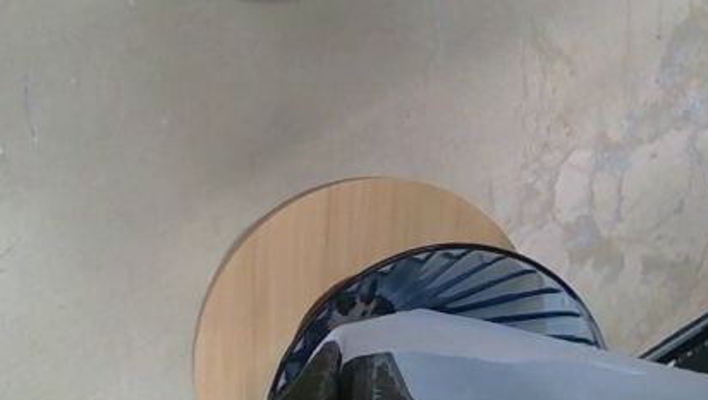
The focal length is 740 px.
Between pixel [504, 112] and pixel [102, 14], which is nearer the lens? pixel [102, 14]
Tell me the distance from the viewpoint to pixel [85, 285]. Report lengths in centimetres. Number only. 35.1
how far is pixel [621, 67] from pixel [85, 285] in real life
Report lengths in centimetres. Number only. 31.1
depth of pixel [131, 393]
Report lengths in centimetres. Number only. 36.0
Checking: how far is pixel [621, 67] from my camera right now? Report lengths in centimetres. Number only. 42.0
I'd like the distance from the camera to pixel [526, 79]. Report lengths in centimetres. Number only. 40.4
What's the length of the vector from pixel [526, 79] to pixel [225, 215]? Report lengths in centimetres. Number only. 17.8
